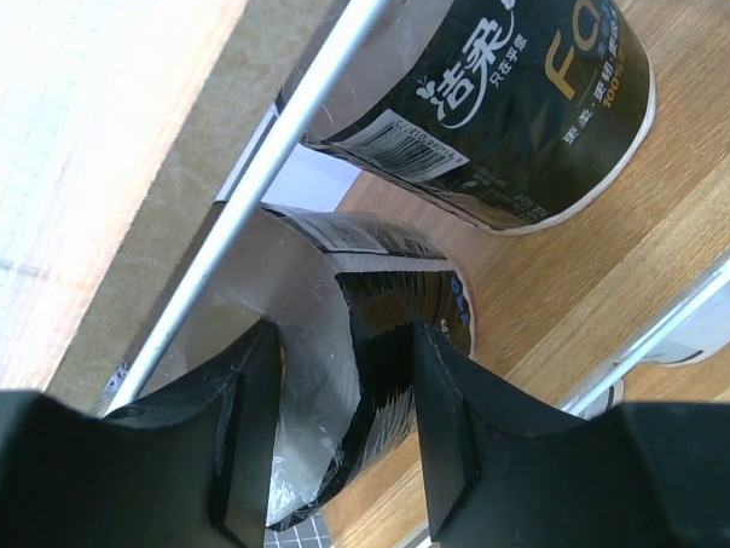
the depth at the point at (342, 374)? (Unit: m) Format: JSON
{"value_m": 0.120}
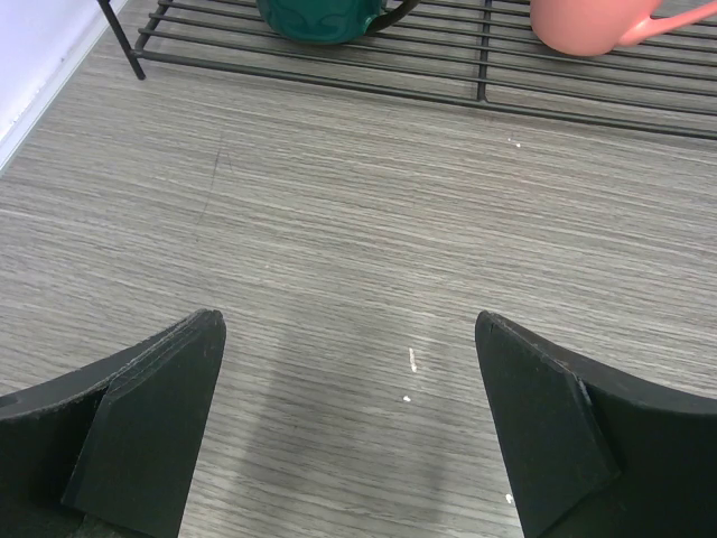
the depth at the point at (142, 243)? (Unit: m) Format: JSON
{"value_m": 0.224}
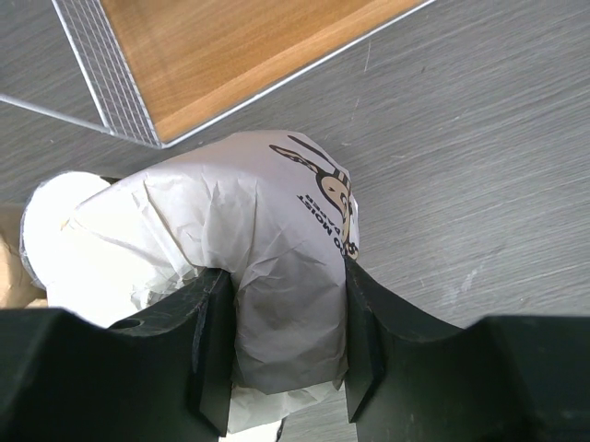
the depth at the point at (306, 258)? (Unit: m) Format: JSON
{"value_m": 0.109}
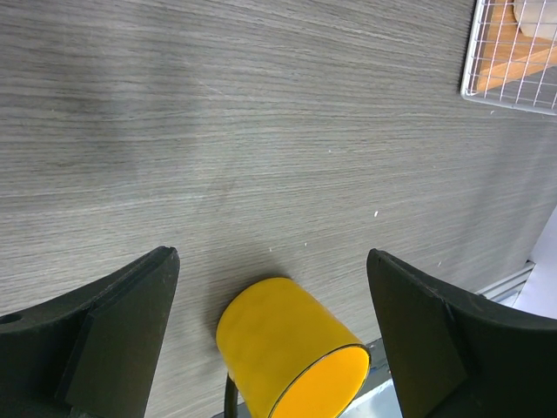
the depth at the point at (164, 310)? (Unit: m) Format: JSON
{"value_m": 0.130}
